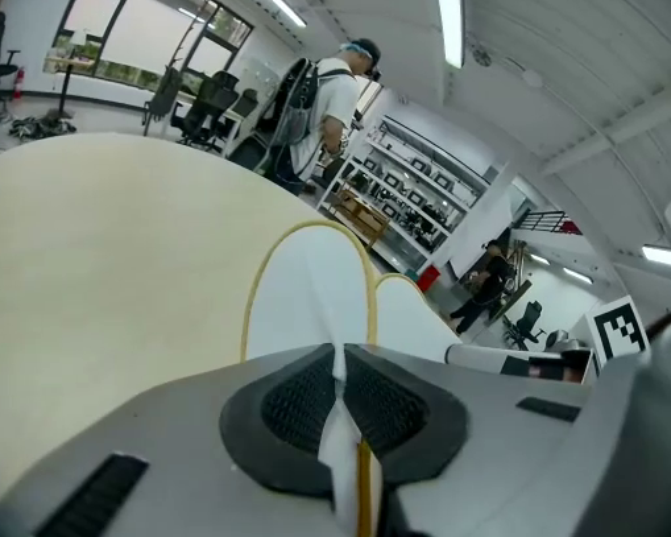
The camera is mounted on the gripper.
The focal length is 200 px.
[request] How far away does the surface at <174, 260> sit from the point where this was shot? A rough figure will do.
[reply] Looks like 0.2 m.
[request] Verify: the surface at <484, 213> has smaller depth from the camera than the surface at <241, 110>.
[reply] Nope.
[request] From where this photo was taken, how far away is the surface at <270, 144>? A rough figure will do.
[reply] Estimated at 0.9 m.
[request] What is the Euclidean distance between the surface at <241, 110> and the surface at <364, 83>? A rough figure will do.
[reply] Best guess: 6.6 m.
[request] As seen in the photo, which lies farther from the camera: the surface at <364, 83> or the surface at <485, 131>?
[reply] The surface at <364, 83>, it's more distant.
